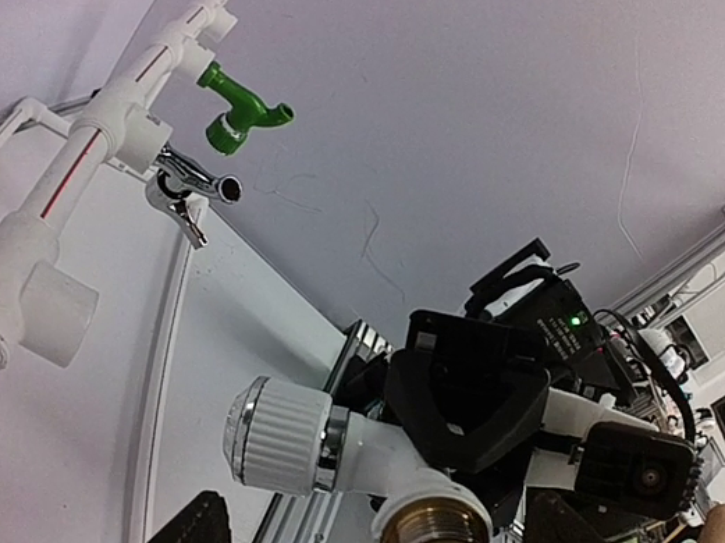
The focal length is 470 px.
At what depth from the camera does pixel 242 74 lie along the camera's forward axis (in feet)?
2.612

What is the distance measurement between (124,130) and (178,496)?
457 mm

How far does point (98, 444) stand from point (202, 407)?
0.171 m

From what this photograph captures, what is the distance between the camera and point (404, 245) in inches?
34.41

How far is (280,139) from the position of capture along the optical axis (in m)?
0.838

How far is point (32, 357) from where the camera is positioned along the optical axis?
48.5 centimetres

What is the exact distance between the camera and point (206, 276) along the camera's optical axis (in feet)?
2.587

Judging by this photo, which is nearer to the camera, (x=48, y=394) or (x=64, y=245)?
(x=48, y=394)

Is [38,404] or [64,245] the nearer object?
[38,404]

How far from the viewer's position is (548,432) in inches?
7.62

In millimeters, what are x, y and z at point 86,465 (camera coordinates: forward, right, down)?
(461, -324, 225)

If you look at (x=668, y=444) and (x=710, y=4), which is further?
(x=710, y=4)

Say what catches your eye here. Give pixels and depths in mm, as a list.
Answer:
- white faucet (368, 455): 136 mm

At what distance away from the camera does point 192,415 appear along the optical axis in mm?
611

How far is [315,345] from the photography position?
0.878 metres

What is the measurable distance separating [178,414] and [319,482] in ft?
1.742

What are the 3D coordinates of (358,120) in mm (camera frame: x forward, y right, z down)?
(786, -8, -258)

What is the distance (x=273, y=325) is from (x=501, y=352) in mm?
677
